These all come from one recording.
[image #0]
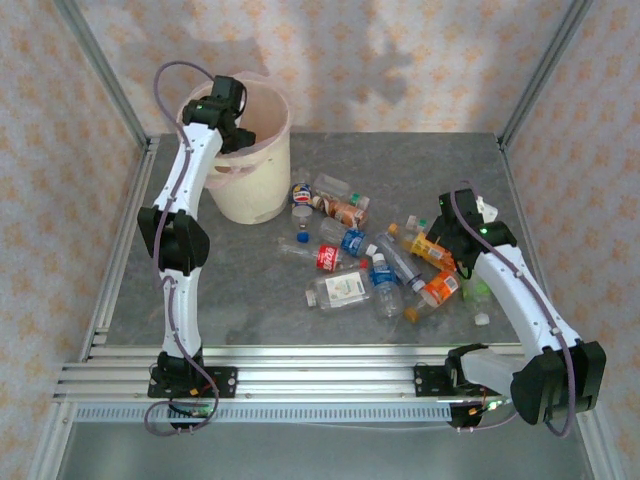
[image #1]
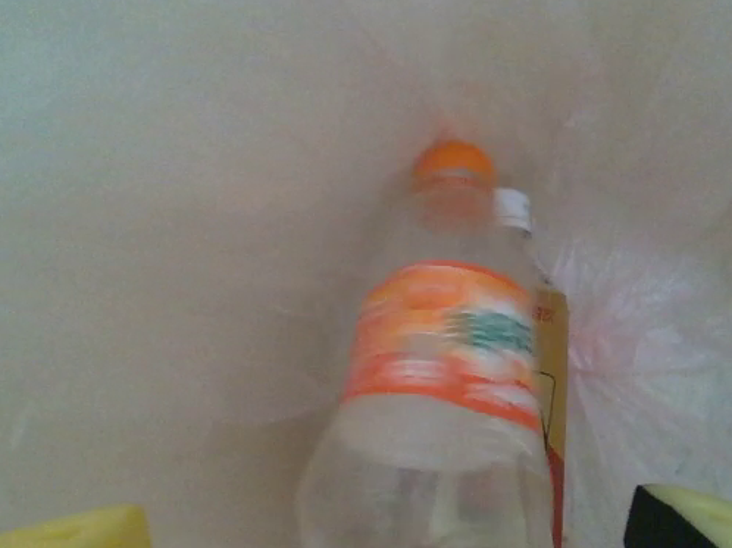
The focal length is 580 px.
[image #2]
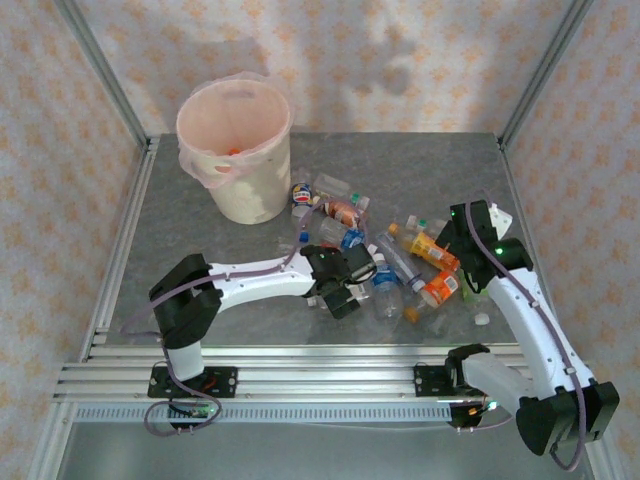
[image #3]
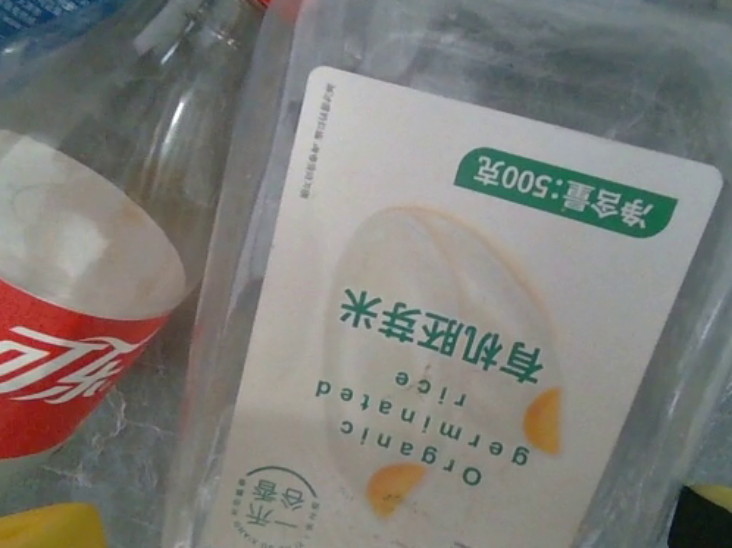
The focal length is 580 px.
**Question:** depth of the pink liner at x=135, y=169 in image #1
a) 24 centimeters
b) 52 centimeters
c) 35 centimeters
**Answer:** c

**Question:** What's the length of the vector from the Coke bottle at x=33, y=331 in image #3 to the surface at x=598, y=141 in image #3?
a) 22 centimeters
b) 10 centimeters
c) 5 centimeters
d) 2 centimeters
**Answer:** b

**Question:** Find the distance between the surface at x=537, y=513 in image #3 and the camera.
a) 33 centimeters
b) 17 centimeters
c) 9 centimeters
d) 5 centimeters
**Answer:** c

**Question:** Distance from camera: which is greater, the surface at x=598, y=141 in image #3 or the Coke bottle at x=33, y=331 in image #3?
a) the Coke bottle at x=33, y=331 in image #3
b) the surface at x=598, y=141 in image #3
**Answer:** a

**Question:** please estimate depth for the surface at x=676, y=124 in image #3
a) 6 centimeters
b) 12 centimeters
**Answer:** b

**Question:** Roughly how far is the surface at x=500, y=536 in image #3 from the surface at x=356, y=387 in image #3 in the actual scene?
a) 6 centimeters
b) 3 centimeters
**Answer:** b

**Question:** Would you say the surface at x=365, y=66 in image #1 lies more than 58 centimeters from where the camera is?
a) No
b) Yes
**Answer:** a

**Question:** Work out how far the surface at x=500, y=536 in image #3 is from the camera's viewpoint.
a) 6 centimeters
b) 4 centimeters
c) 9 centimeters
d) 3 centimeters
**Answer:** c

